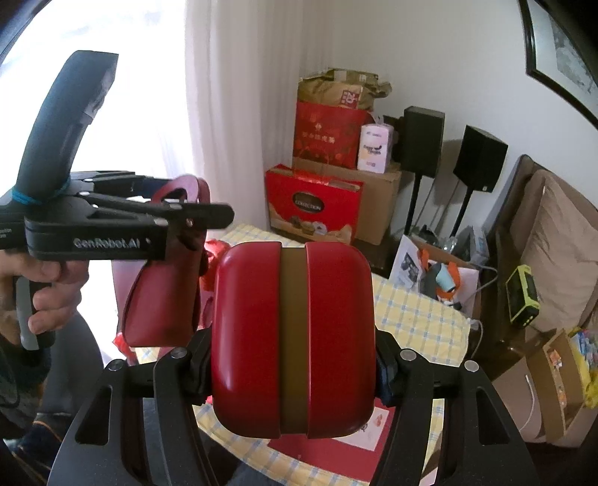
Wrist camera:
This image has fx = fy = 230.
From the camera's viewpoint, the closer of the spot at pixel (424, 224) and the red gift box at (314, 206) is the red gift box at (314, 206).
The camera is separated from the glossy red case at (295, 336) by 7 cm.
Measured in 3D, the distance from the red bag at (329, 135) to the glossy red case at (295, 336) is 75 cm.
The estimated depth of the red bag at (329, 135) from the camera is 70 cm.
